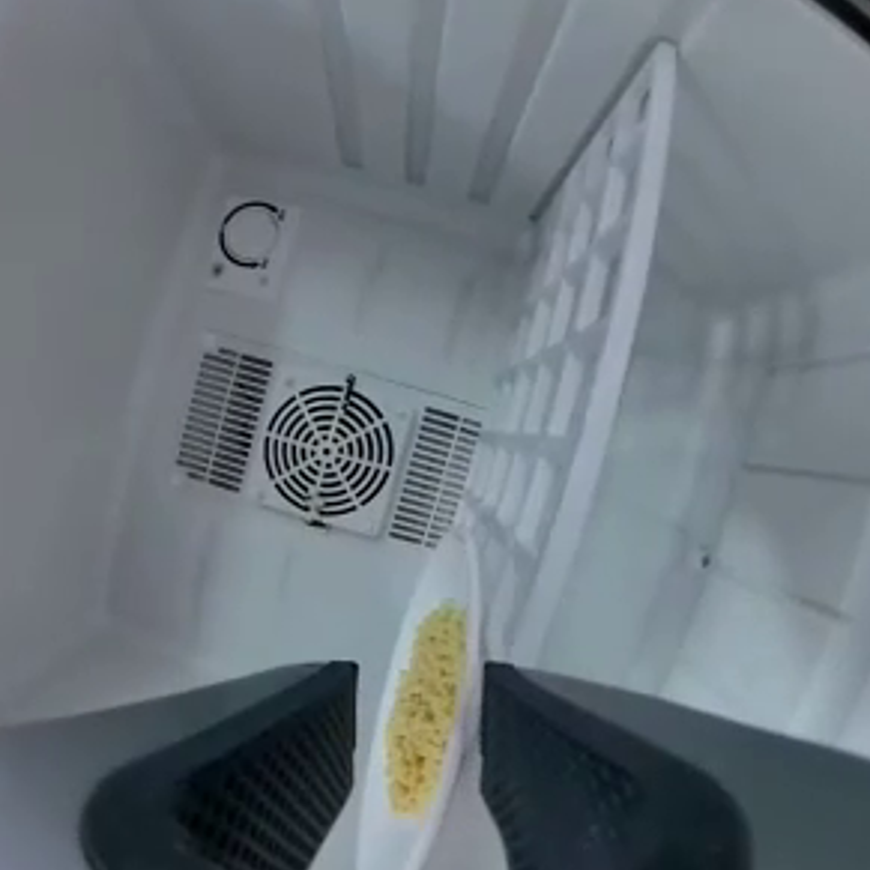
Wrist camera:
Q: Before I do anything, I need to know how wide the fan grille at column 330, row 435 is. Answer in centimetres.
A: 8.4 centimetres wide.
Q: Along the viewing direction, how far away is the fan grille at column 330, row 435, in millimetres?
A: Close to 277 millimetres.
